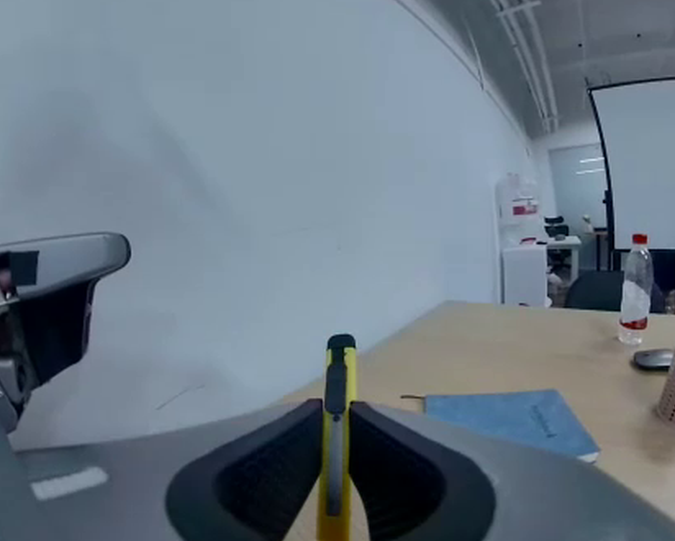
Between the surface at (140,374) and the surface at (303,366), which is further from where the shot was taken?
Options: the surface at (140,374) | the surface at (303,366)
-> the surface at (303,366)
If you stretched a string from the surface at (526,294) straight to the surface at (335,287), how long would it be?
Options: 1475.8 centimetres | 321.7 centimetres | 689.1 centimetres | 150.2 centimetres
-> 150.2 centimetres
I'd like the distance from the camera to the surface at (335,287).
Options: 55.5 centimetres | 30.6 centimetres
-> 55.5 centimetres
